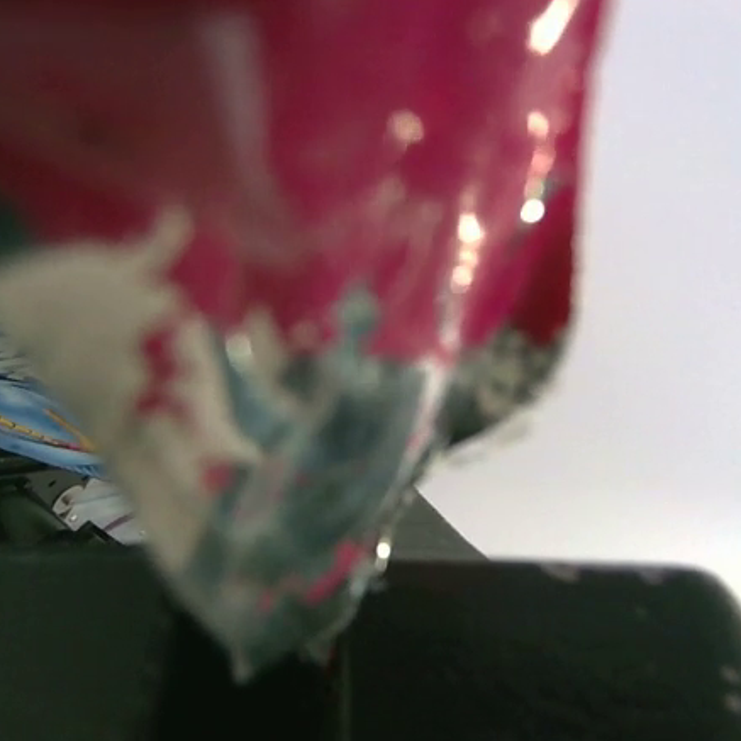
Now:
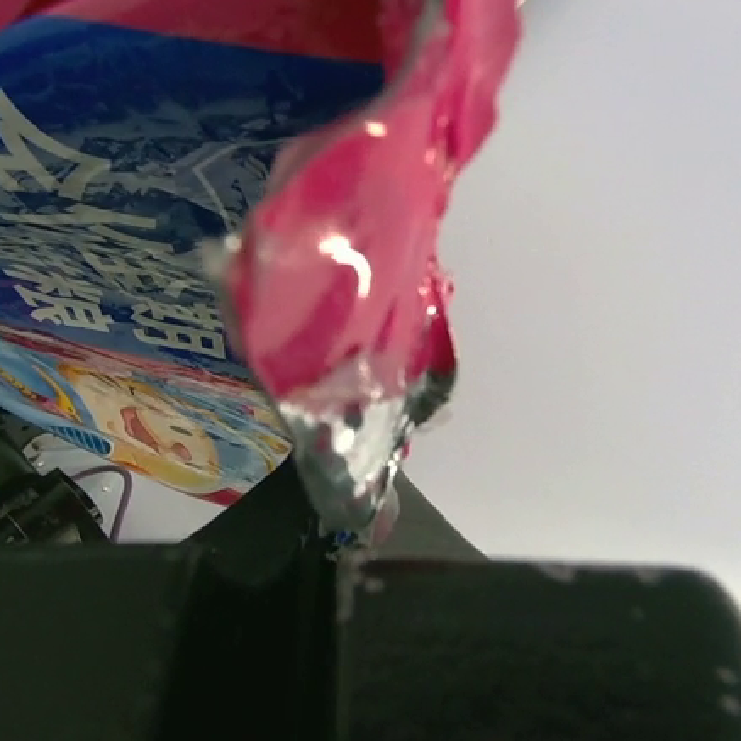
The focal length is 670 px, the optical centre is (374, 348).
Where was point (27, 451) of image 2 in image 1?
[58, 507]
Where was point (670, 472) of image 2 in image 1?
[722, 439]
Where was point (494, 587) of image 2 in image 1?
on the gripper
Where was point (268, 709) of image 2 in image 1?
on the gripper
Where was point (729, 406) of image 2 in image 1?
out of view
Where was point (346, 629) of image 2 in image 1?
on the gripper
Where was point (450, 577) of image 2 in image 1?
on the gripper
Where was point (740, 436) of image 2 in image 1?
out of view
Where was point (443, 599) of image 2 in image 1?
on the gripper
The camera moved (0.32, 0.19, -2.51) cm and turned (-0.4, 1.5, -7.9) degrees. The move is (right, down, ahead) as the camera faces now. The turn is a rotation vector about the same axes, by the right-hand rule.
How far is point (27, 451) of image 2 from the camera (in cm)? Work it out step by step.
Same point in image 1: (58, 507)
Lens distortion: small
With the camera's turn undone = (58, 507) rotated by (0.4, -1.5, 7.9) degrees = (18, 457)
Parallax in x = 18 - 27 = -9 px, too small to triangulate
Depth ≈ 53.4 cm
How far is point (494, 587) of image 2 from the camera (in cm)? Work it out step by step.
Same point in image 1: it moves with the camera, so can't triangulate
Depth ≈ 3.2 cm
